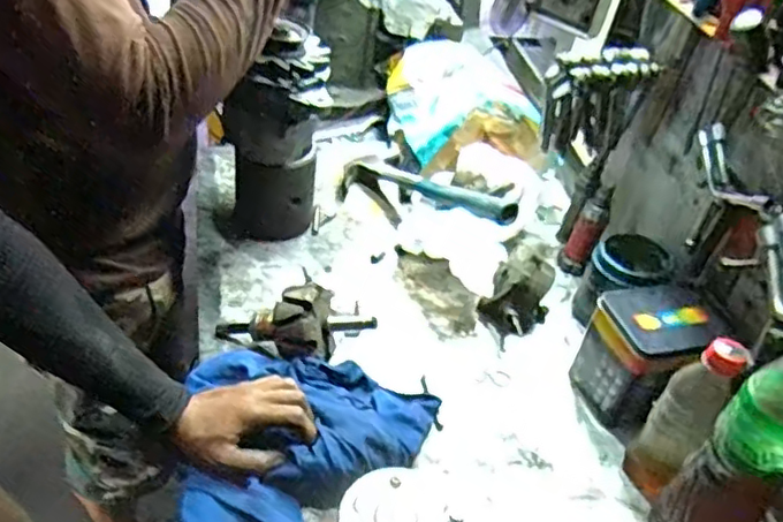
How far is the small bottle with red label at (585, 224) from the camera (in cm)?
94.9
